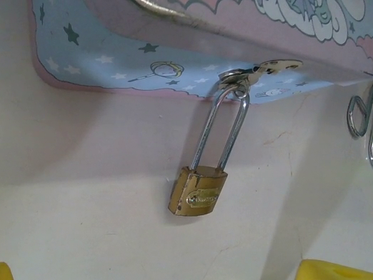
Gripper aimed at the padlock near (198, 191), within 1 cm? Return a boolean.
False
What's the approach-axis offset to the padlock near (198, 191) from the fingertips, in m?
0.062 m.
